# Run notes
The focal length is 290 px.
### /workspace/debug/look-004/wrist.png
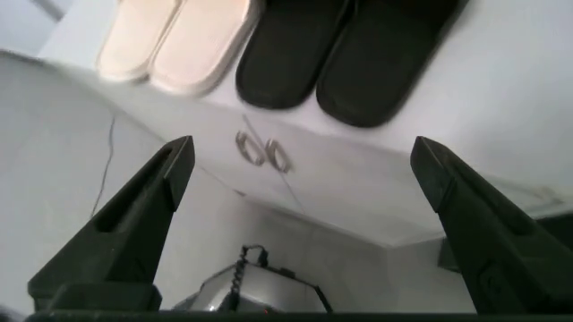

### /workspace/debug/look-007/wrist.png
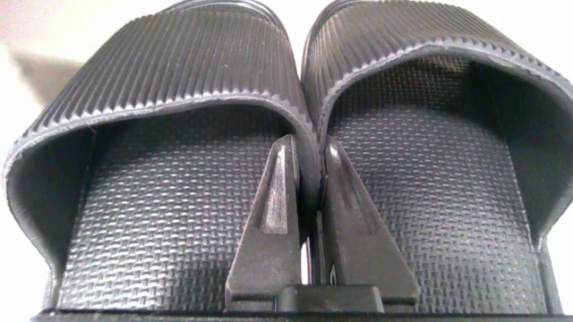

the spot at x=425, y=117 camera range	161 millimeters
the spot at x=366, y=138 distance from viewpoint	151 millimeters
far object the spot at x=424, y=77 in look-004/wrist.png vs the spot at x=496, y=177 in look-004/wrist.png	The spot at x=424, y=77 in look-004/wrist.png
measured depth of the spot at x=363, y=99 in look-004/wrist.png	318 millimeters
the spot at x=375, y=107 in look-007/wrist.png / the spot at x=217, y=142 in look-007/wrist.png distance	86 millimeters
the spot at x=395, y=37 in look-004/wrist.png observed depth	329 millimeters
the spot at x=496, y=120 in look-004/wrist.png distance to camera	295 millimeters
